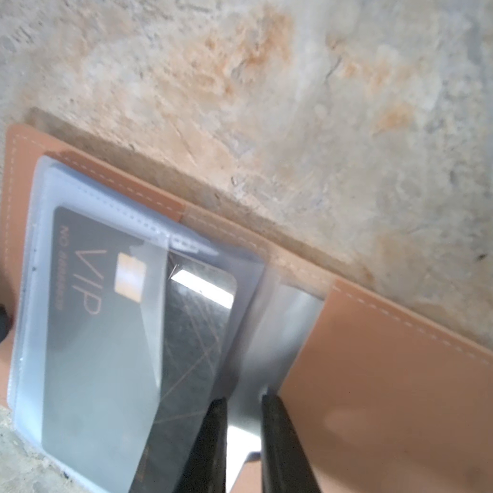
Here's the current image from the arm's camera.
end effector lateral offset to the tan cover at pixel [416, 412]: Right: 1.8 inches.
